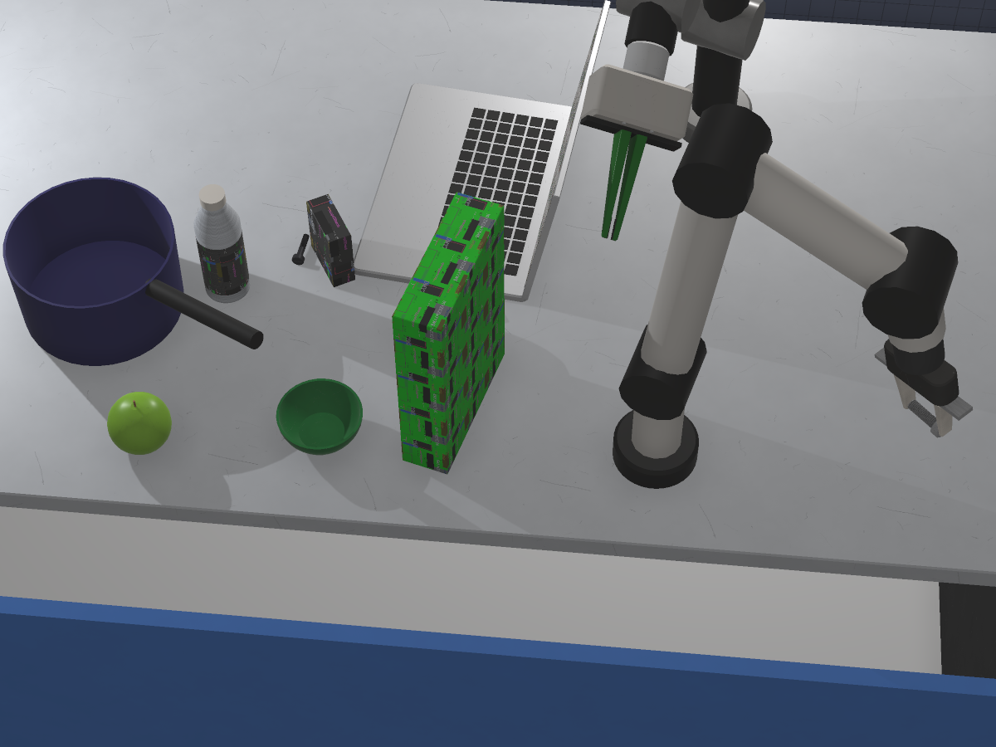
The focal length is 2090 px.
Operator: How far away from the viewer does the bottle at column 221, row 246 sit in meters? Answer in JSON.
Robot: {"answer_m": 2.5}
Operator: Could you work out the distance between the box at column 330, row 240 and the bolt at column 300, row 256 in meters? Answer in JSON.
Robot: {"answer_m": 0.1}
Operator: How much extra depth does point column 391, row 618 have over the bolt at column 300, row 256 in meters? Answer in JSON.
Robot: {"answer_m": 0.4}
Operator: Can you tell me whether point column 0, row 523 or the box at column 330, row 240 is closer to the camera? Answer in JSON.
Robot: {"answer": "box at column 330, row 240"}
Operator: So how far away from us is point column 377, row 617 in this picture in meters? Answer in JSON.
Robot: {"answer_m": 3.0}
